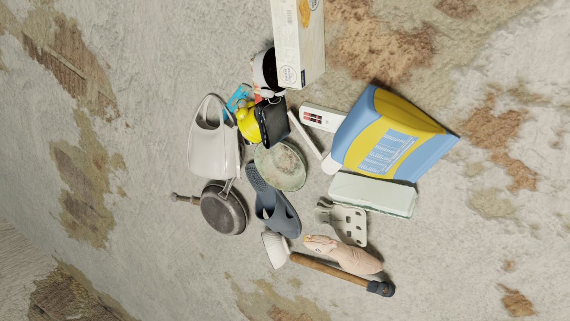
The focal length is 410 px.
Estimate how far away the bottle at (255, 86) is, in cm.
95.2
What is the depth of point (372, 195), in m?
0.905
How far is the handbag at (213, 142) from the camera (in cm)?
109.8
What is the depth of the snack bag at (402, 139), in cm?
83.3
